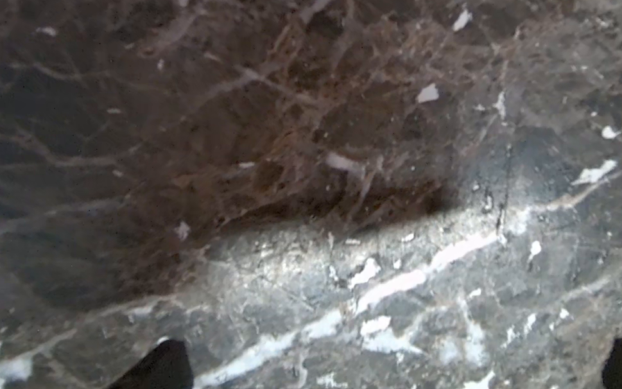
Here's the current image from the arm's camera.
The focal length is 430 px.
Find the distance between the surface at (270,114) and the camera.
Answer: I'd estimate 11.0 cm.
Depth to the surface at (33,284), please.
Answer: Looks like 12.4 cm.
Please compute the straight-line distance between the surface at (45,131) and the surface at (270,114).
Answer: Close to 4.9 cm.
Estimate how far from the lens the surface at (89,223) is.
Answer: Around 11.9 cm.
how far is it the surface at (33,284) to the surface at (456,180)
Answer: About 10.8 cm, straight-line.
What's the z-distance of the surface at (225,96) from the camera?
Answer: The surface at (225,96) sits about 10.9 cm away.
In this picture, how far from the camera is the surface at (356,201)?
Answer: The surface at (356,201) sits about 12.0 cm away.
So how far is the surface at (225,96) from the surface at (356,201)?
Answer: My estimate is 4.2 cm.
